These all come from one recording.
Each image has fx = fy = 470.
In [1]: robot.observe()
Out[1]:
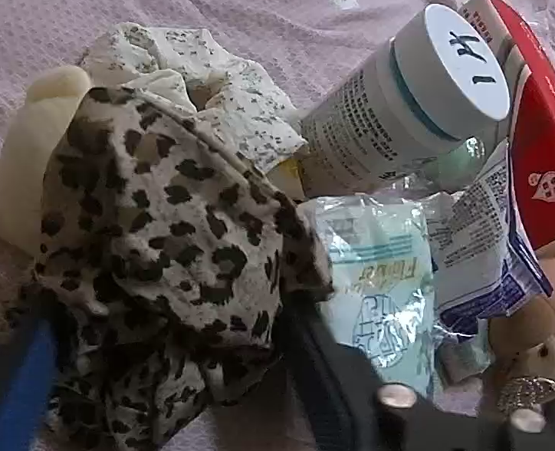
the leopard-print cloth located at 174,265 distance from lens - 9.3 cm.
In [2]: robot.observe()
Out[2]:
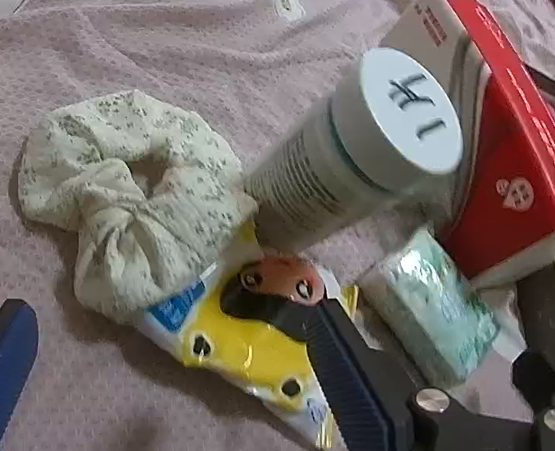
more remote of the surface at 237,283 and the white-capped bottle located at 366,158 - The surface at 237,283.
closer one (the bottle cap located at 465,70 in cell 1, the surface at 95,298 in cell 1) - The surface at 95,298 in cell 1.
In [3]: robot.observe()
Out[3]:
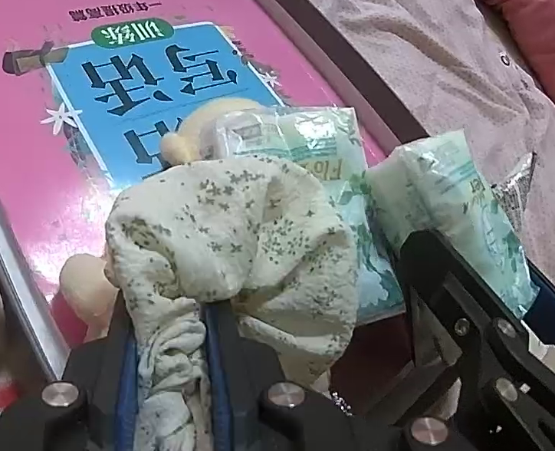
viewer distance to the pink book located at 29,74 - 19.9 cm.
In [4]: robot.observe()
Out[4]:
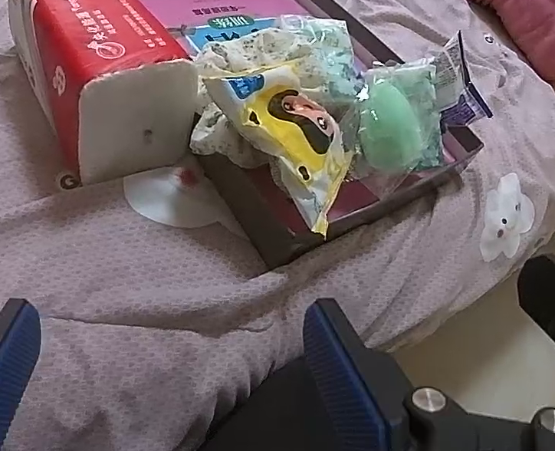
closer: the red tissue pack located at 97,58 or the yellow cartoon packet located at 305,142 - The red tissue pack.
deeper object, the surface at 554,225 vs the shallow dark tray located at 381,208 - The surface at 554,225.
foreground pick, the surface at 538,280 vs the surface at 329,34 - The surface at 538,280.
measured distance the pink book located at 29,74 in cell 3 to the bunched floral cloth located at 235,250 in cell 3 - 16.0 cm.
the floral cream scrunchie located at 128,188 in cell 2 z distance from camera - 16.8 cm.
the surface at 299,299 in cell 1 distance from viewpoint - 11.0 cm.
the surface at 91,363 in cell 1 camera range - 10.8 cm.
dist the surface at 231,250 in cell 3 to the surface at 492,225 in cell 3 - 9.9 cm.
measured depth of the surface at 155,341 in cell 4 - 24.5 cm.
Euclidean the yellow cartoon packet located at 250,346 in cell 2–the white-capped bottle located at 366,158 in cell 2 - 8.0 cm.
